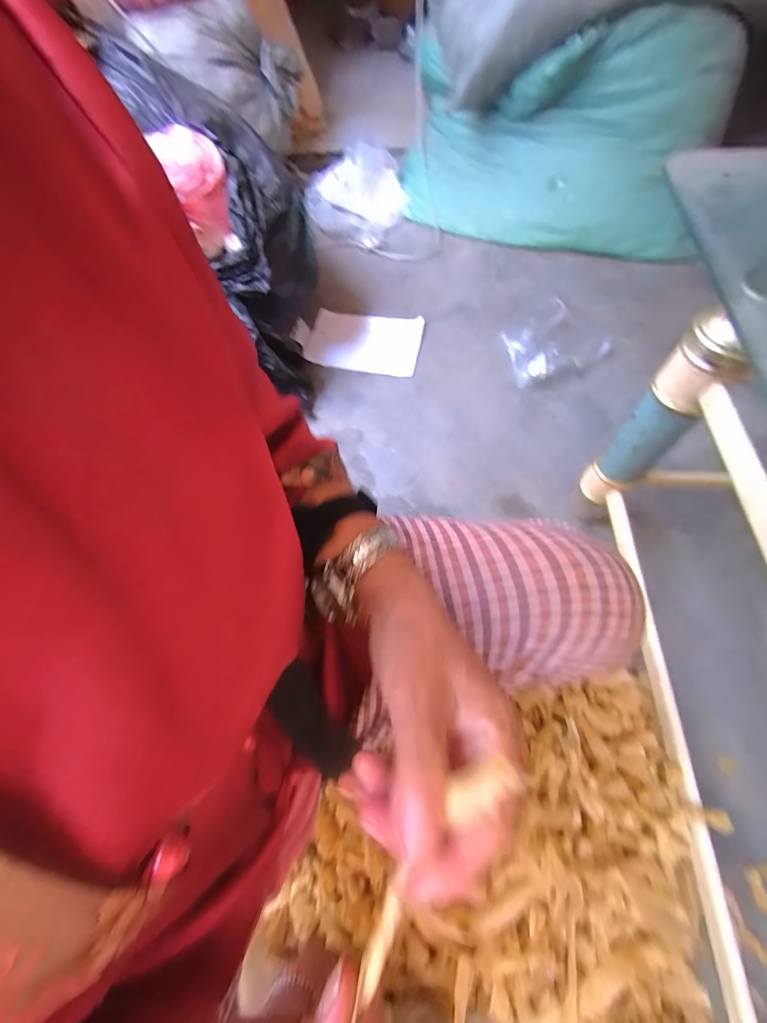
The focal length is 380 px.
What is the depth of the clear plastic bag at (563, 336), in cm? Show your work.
Opposite edges: (518, 386), (604, 332)
Actual size ≈ 24.9 cm
Size in pixels = sqrt((604 - 518)^2 + (386 - 332)^2) = 102 px
Distance from the camera = focal length * actual size / size in pixels = 380 * 24.9 / 102 = 92.8 cm
